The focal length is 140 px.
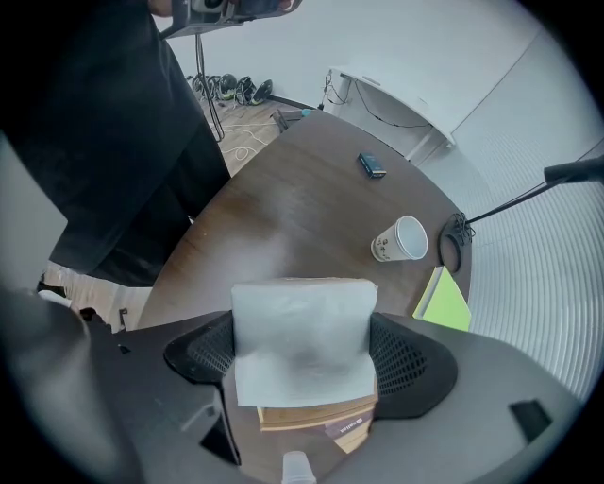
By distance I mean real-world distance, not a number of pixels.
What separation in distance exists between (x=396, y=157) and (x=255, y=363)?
0.59 meters

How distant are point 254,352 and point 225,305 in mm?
175

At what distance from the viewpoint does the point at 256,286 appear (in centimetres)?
7.6

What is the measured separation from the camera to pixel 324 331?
0.239ft

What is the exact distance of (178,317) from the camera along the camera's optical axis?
187mm

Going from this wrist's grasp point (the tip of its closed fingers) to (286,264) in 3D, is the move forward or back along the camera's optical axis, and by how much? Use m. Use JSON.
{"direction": "forward", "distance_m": 0.136}

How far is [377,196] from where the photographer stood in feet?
1.04

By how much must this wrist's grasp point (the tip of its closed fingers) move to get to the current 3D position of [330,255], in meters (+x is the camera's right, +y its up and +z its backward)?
(0.060, 0.030, -0.152)

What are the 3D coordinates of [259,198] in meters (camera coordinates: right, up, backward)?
(-0.085, 0.089, -0.267)

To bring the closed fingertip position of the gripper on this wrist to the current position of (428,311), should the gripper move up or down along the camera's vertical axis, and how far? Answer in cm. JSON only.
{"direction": "down", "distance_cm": 9.4}

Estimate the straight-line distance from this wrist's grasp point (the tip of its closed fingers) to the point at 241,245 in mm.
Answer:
173

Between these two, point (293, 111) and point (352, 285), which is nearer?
point (352, 285)

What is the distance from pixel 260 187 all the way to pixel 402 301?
384 millimetres

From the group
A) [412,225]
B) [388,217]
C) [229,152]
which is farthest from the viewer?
[229,152]

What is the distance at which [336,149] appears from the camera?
338 mm

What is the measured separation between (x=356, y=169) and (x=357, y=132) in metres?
0.19

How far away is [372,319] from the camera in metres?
0.08

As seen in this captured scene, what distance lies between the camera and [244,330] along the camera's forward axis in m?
0.07

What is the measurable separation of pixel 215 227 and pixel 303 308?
23.9 centimetres

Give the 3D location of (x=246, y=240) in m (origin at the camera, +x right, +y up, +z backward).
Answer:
(-0.098, 0.005, -0.242)

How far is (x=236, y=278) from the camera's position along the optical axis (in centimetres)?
22.3

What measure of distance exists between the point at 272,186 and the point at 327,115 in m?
0.37

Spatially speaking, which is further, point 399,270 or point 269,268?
point 399,270

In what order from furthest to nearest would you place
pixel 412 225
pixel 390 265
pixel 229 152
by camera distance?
pixel 229 152 > pixel 390 265 > pixel 412 225

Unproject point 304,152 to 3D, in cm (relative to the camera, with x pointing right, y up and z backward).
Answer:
(0.5, 22.3, -31.6)

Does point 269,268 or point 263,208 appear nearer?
point 269,268

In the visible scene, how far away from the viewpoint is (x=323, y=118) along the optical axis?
376mm
